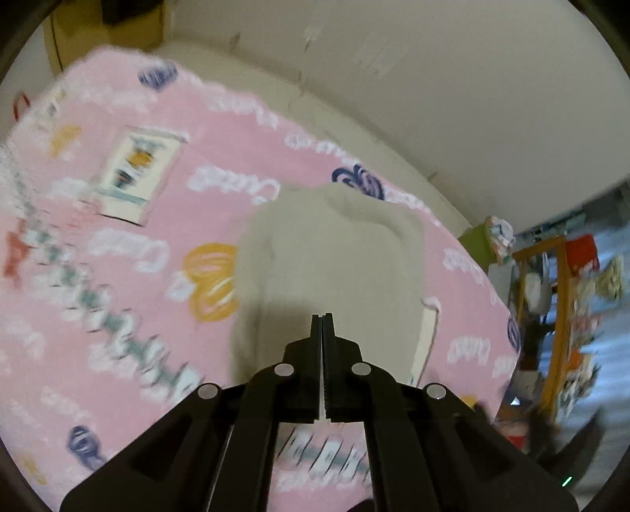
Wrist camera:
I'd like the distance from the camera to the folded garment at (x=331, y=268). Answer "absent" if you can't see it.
about 35.3 cm
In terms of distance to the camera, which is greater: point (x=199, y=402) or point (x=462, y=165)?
point (x=462, y=165)
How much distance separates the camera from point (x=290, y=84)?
about 112.7 cm
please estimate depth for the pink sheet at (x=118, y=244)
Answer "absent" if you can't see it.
about 26.7 cm
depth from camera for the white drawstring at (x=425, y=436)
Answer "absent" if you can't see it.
absent
